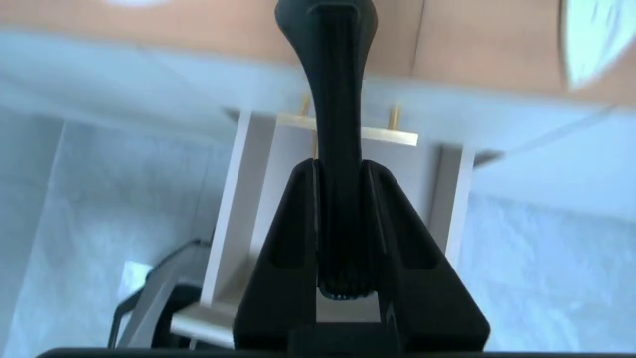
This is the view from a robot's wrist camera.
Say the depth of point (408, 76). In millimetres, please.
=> approx. 226 millimetres
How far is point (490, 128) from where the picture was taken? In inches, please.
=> approx. 13.6 inches
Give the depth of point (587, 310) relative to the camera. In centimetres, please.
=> approx. 88.7 centimetres
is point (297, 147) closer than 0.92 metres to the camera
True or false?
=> true
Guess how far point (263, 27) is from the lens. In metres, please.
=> approx. 0.241 metres
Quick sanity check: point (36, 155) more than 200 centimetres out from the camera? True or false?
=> false
